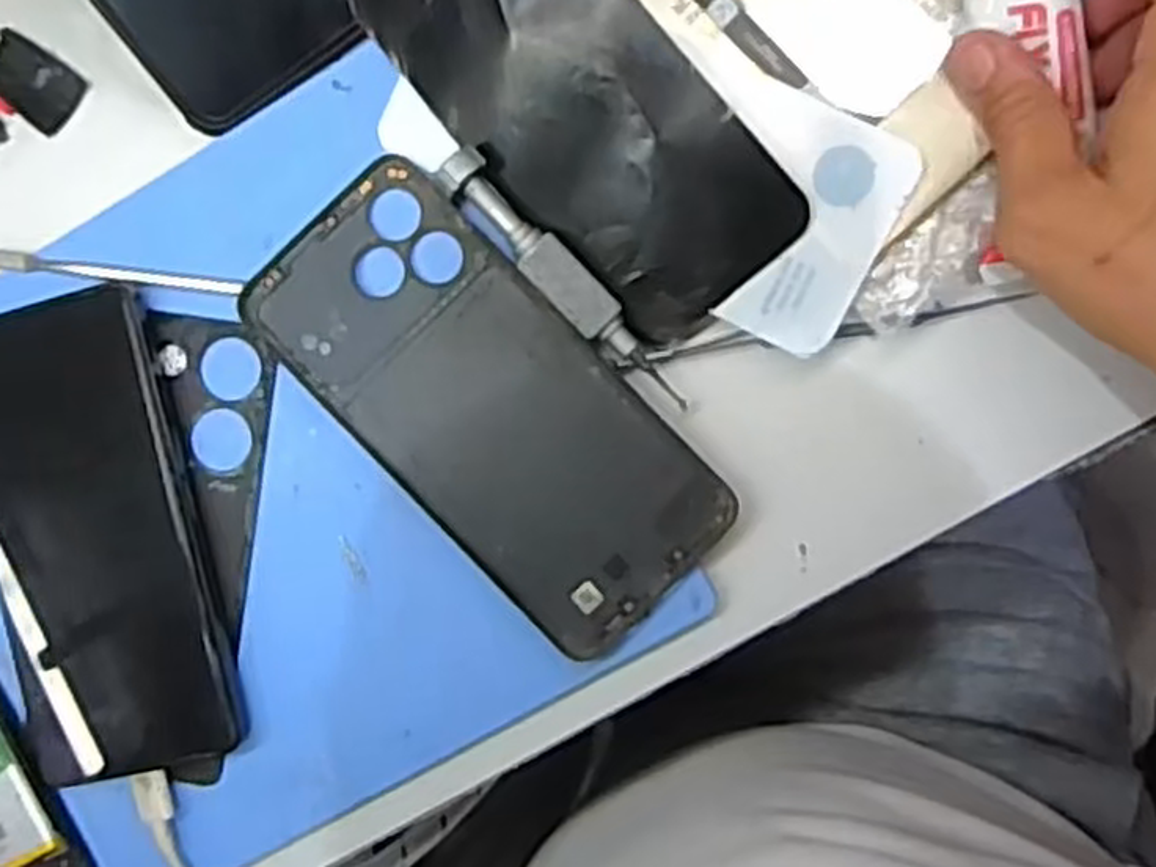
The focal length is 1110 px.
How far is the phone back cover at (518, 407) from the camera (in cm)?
36.6
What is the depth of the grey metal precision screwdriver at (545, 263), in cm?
36.1
